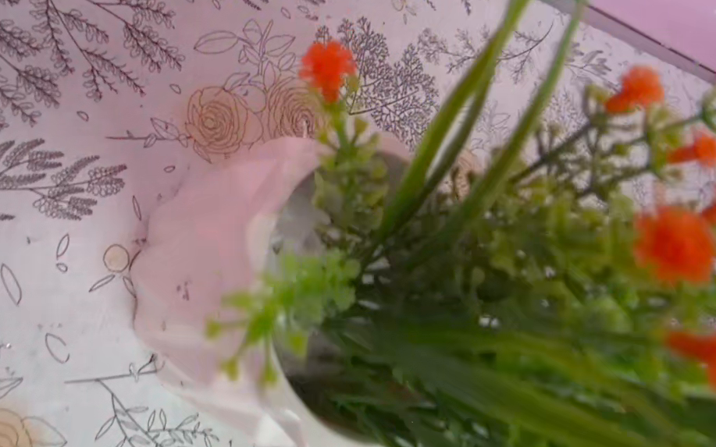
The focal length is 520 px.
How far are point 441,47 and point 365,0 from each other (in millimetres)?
53

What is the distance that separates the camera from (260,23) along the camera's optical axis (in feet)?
0.70

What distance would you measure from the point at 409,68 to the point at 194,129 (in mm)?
124

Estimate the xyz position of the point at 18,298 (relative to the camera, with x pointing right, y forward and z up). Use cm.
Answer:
(-10.8, 15.1, -2.3)

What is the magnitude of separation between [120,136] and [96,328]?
0.207 ft

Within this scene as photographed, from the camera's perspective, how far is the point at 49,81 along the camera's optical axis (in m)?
0.16

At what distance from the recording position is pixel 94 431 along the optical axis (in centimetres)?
16.5

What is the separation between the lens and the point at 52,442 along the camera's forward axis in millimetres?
156

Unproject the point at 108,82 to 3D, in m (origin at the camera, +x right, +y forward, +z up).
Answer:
(-0.089, 0.172, 0.047)

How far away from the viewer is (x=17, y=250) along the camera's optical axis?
15.1 centimetres

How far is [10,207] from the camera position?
150mm

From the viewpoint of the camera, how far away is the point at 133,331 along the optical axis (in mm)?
174

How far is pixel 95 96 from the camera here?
16.9 cm

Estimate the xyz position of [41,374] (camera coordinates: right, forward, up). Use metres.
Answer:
(-0.101, 0.155, -0.046)

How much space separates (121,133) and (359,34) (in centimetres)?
12.6

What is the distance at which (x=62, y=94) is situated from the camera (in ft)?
0.53

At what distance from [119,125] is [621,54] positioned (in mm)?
364

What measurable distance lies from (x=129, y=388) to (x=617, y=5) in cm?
41.2
